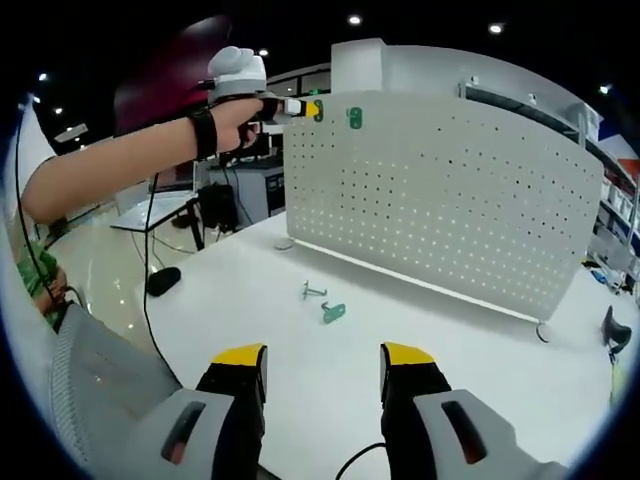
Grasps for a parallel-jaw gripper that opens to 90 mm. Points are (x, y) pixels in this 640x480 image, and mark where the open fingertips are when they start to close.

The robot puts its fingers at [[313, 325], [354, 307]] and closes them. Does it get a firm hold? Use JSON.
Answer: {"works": true}

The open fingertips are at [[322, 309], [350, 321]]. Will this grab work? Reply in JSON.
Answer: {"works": true}

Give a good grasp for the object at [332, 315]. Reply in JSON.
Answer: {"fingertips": [[315, 324], [351, 306]]}

